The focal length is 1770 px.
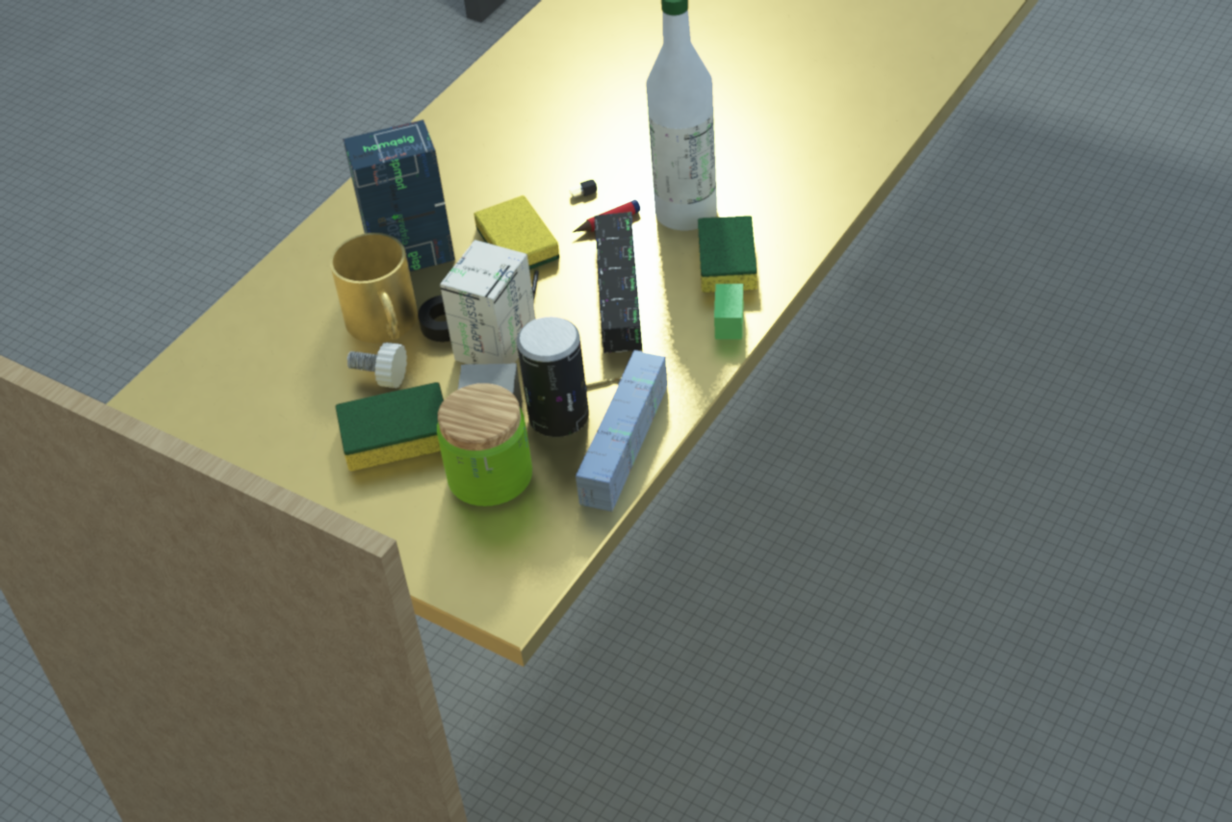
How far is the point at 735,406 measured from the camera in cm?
307.4

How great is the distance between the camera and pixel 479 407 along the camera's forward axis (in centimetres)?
177.8

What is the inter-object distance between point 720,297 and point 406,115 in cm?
191.4

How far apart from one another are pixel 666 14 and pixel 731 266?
289mm

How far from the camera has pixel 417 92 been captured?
12.386 feet

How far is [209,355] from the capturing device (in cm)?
200.4

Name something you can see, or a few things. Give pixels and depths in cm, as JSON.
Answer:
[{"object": "can", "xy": [553, 376], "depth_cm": 180.7}, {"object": "plug", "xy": [584, 189], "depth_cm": 214.2}]

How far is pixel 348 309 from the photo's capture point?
1973 mm

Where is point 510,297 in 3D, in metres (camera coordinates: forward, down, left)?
(1.903, -0.122, 0.113)

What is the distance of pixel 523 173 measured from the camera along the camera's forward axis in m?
2.190

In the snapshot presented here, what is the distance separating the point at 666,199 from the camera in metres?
2.069

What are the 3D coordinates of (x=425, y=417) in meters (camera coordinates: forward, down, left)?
(1.869, 0.007, 0.201)

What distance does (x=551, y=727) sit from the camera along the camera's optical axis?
2.646 metres

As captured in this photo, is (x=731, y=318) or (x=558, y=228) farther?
(x=558, y=228)

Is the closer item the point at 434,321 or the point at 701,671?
the point at 434,321

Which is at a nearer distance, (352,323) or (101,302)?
(352,323)

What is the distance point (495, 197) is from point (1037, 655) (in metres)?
1.128

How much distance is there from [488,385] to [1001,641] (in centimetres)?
120.9
